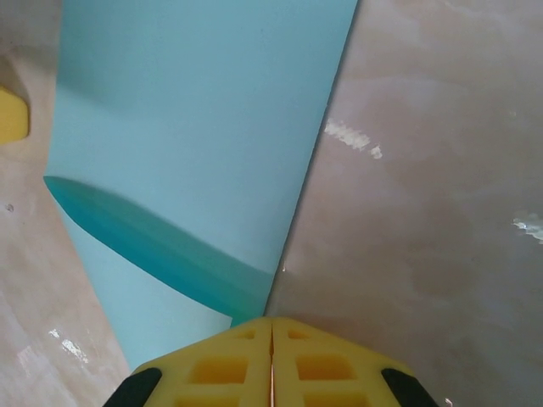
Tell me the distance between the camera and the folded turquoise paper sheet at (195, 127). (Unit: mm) 95 mm.
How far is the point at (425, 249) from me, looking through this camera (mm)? 74 mm.
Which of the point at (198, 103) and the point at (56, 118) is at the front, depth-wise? The point at (198, 103).
